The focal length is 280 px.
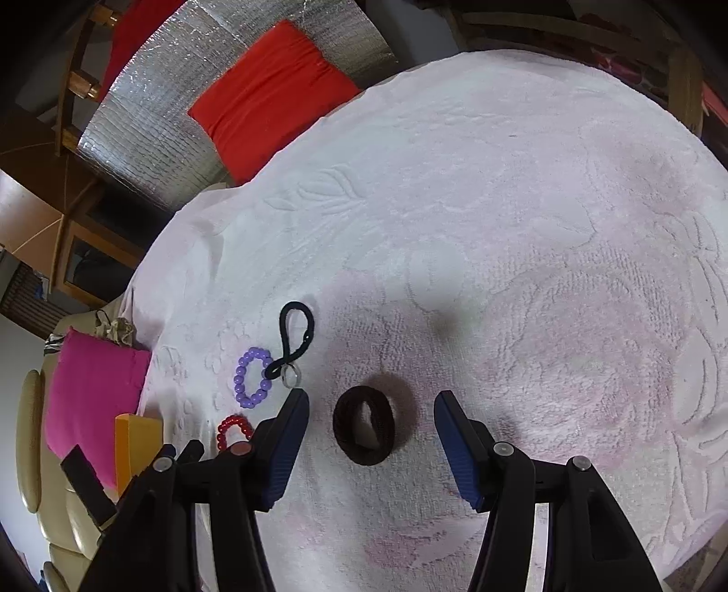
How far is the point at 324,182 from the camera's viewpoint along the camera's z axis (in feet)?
1.004

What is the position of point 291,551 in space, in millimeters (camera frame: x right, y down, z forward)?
(-60, 179, 157)

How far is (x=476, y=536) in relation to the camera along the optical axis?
10.9 cm

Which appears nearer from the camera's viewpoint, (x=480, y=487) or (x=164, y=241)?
(x=480, y=487)

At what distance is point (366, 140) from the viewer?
0.987 ft

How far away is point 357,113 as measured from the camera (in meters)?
0.364

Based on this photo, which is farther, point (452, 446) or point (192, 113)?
point (192, 113)

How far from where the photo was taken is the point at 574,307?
12.7cm

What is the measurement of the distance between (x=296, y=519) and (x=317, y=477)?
44 millimetres

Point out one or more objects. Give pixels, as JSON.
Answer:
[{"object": "thick black hair band", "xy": [364, 430]}]

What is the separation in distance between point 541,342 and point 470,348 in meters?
0.042

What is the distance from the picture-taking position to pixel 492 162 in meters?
0.189

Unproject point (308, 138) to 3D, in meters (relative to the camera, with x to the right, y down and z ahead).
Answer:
(-0.109, -0.330, 0.420)

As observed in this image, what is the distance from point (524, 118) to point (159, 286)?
73.5 cm

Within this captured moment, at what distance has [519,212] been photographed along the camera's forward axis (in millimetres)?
164

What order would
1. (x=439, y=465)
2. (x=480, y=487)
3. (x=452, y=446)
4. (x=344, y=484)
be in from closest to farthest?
(x=480, y=487)
(x=452, y=446)
(x=439, y=465)
(x=344, y=484)

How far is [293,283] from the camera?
0.807 ft

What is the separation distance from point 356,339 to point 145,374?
61.6 centimetres
